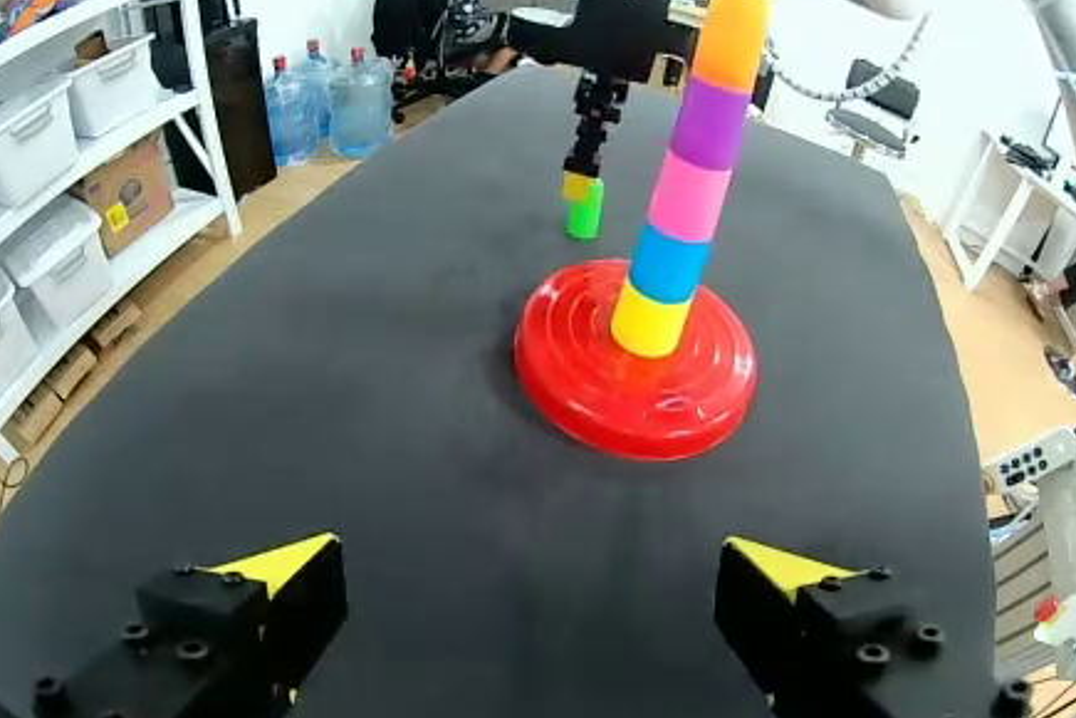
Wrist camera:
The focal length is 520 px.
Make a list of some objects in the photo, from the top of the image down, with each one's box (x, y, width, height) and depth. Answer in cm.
1. black office chair: [826, 59, 94, 102]; 145.2 cm
2. cardboard box: [77, 131, 96, 126]; 119.2 cm
3. green block: [566, 178, 38, 62]; 44.8 cm
4. red round plate: [515, 260, 242, 201]; 31.1 cm
5. cardboard box: [87, 300, 54, 54]; 119.3 cm

